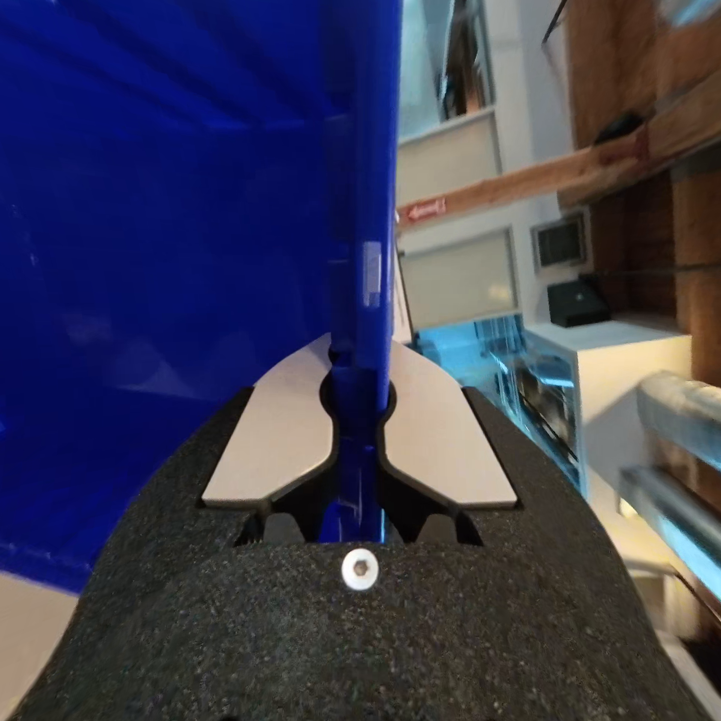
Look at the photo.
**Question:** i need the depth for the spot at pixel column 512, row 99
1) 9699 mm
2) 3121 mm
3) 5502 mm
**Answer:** 2) 3121 mm

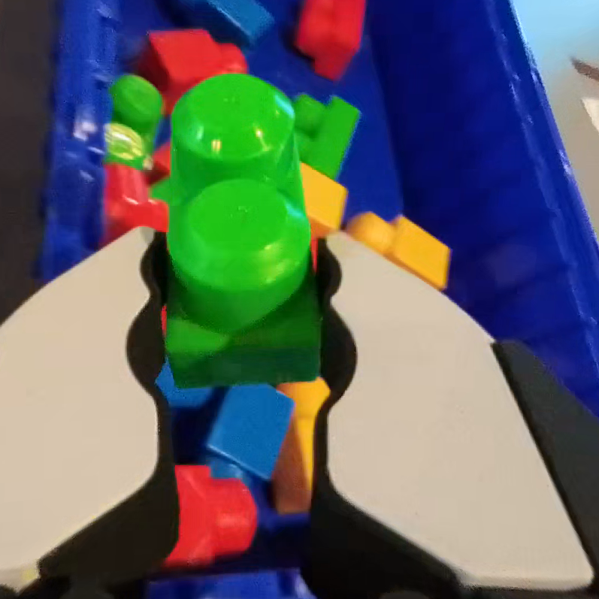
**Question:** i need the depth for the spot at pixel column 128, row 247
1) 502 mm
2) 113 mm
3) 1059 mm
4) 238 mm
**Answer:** 2) 113 mm

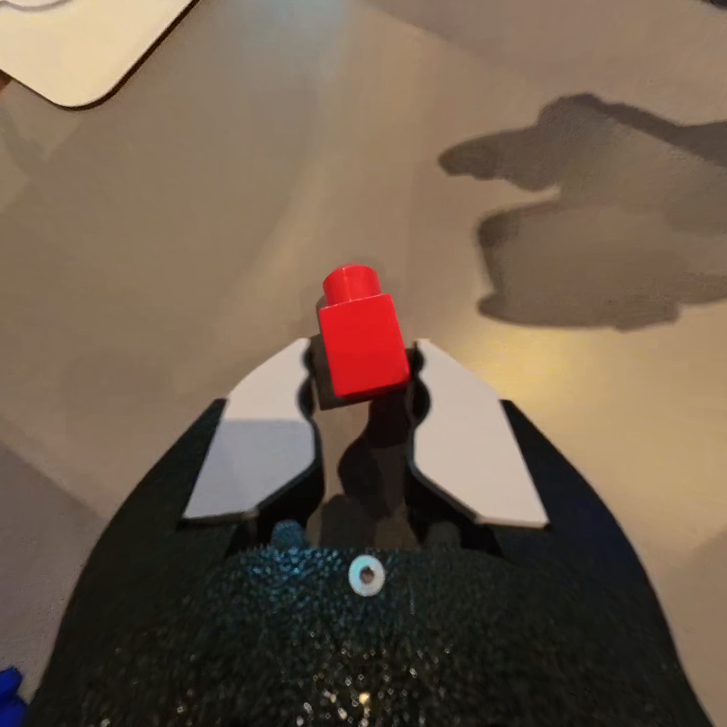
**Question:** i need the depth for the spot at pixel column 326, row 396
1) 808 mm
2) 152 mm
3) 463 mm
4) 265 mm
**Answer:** 2) 152 mm

